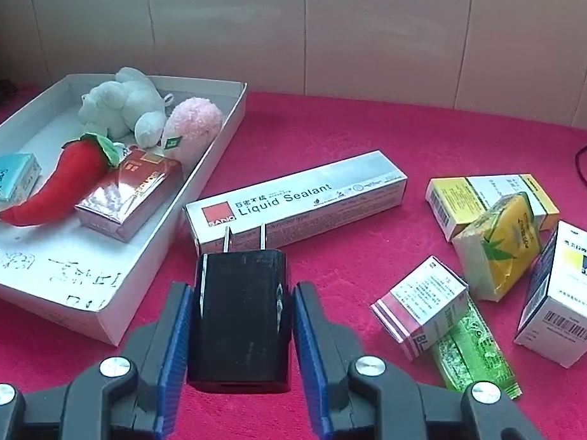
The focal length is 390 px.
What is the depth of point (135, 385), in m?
0.076
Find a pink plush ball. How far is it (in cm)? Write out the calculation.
Pixel: (195, 123)
Edge pixels: (170, 157), (210, 101)
Span in the image = sqrt((210 - 170)**2 + (157 - 101)**2) = 69 px
Physical span ~ 5.8 cm
Distance = focal length * physical span / span in the image = 390 * 5.8 / 69 = 32.8 cm
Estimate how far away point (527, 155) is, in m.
0.360
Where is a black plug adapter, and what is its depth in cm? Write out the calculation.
Pixel: (241, 320)
Edge pixels: (194, 308), (291, 313)
Span in the image = sqrt((291 - 194)**2 + (313 - 308)**2) = 97 px
Physical span ~ 2.9 cm
Distance = focal length * physical span / span in the image = 390 * 2.9 / 97 = 11.7 cm
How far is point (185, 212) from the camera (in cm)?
28.3
